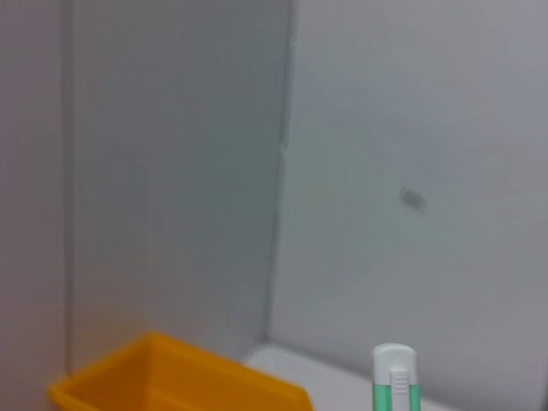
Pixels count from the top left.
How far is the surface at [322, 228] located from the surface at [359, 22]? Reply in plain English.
23.4 centimeters
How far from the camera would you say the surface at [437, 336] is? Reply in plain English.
Close to 59.0 centimeters.
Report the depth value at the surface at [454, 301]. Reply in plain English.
It's roughly 57.4 centimeters from the lens.
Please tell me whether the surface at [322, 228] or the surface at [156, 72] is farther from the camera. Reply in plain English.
The surface at [322, 228] is the more distant one.
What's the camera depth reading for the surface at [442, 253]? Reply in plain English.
That's 57.0 centimeters.
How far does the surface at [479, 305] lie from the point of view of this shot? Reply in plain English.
That's 56.3 centimeters.
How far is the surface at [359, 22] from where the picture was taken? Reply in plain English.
Around 55.3 centimeters.
